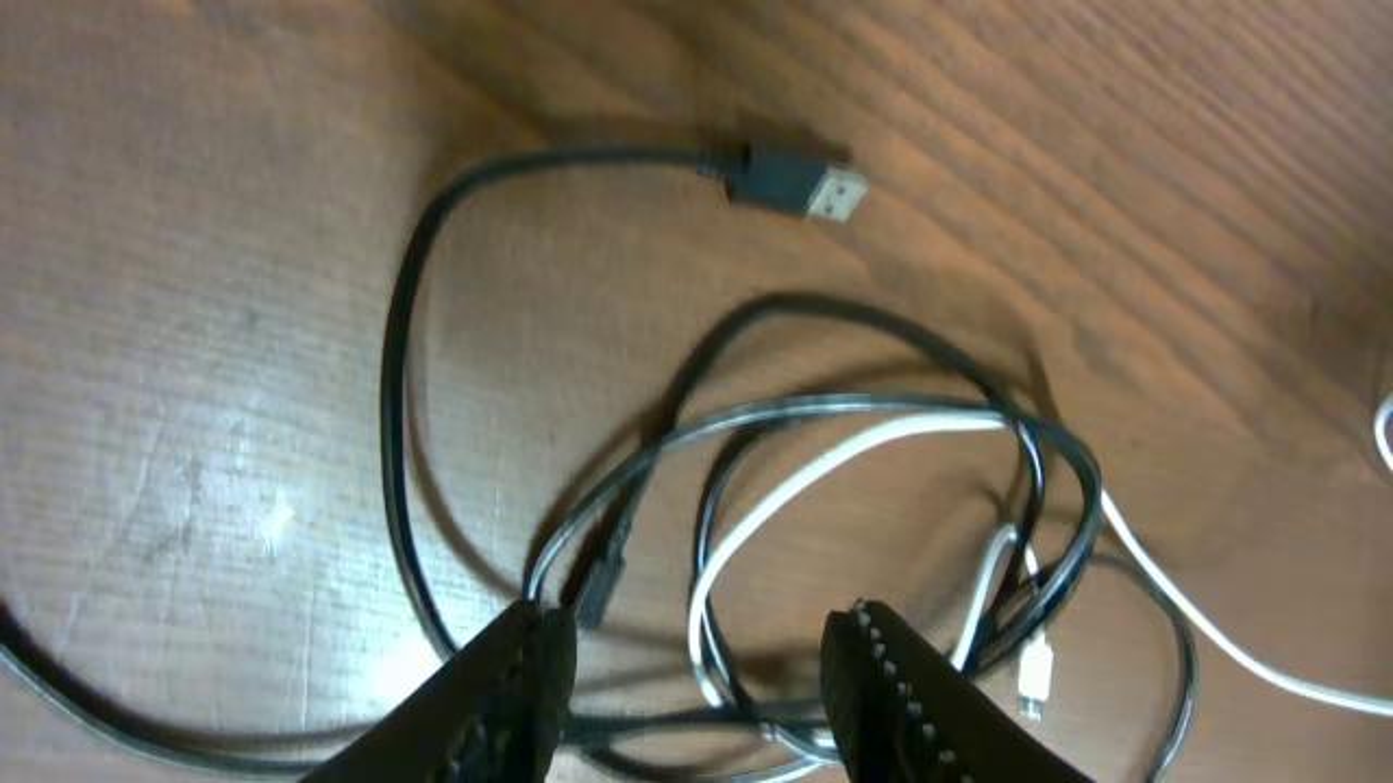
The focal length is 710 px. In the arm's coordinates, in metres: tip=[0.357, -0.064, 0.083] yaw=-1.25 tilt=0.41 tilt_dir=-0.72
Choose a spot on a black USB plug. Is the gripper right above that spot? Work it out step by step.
Black USB plug: at (789, 183)
Going straight down, the gripper lands at: (567, 439)
Error right in the image ≈ 0.056 m
Error up in the image ≈ 0.064 m
Image right, in the arm's axes = (cos(yaw), sin(yaw)) = (cos(-1.25), sin(-1.25)) = (0.315, -0.949)
Image up, in the arm's axes = (-sin(yaw), cos(yaw)) = (0.949, 0.315)
Move = error right × image right + error up × image up = 0.056 × (0.315, -0.949) + 0.064 × (0.949, 0.315) = (0.078, -0.033) m
New position = tip + move = (0.357, -0.064) + (0.078, -0.033) = (0.435, -0.097) m
Distance to move = √(0.078² + (-0.033)²) = 0.085 m
Lined up (within 0.02 m)? 0.085 ≥ 0.02, so no
